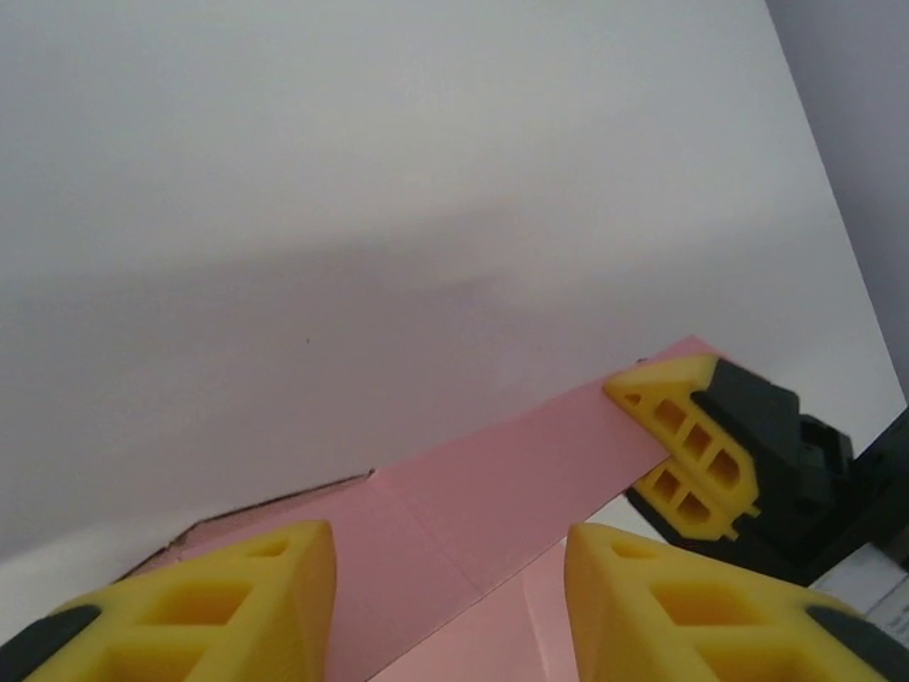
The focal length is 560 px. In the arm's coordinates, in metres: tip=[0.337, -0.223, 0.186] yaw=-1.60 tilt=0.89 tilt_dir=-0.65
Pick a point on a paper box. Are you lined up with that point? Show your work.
Paper box: at (512, 483)
Spot straight below the gripper: (350, 526)
Error right in the image ~ 0.049 m
Error up in the image ~ 0.009 m
Image right, in the arm's axes = (cos(yaw), sin(yaw)) = (cos(-1.60), sin(-1.60)) = (-0.029, -1.000)
Image up, in the arm's axes = (-sin(yaw), cos(yaw)) = (1.000, -0.029)
Move = error right * image right + error up * image up = 0.049 * (-0.029, -1.000) + 0.009 * (1.000, -0.029) = (0.008, -0.049) m
Goal = tip + move = (0.337, -0.223) + (0.008, -0.049) = (0.345, -0.272) m
Distance to move = sqrt(0.008**2 + (-0.049)**2) = 0.050 m
Lined up (within 0.02 m)? 0.050 >= 0.02, so no
